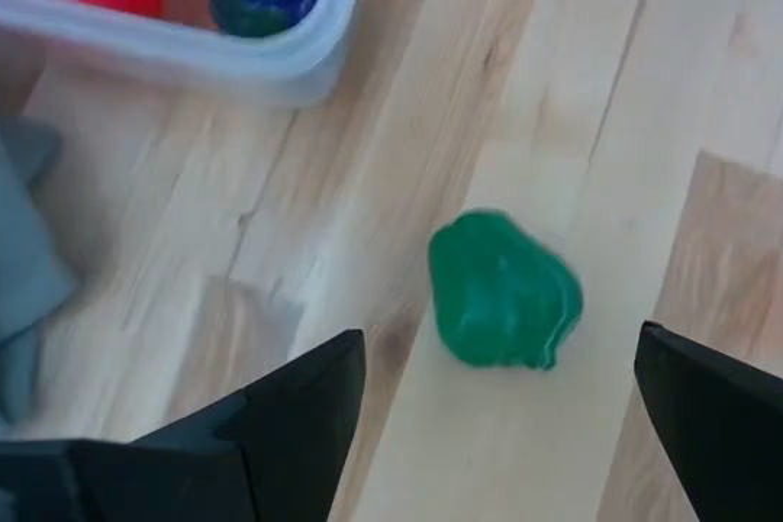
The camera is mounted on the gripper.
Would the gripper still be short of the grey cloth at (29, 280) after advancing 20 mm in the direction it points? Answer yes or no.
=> yes
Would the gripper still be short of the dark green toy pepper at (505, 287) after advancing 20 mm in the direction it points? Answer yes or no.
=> yes
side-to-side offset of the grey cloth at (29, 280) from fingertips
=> 6.0 in to the left
